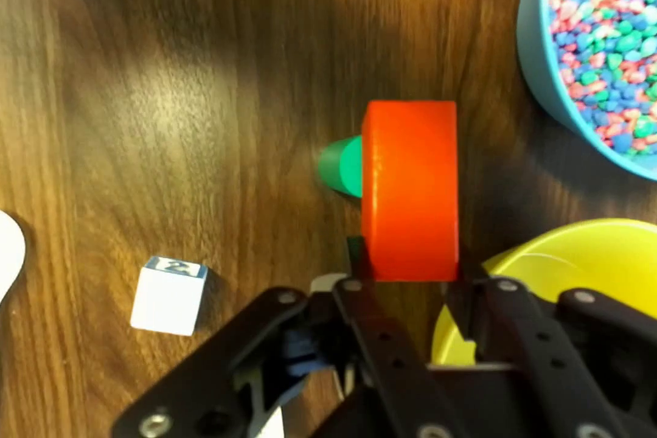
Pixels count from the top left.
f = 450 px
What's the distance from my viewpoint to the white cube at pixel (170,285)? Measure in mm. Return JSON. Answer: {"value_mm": 221}
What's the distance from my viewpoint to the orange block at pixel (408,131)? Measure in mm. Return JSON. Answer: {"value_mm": 148}
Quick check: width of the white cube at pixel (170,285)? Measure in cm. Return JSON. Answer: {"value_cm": 3.1}
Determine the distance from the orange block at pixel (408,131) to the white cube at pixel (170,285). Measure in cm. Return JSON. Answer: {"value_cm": 14.1}
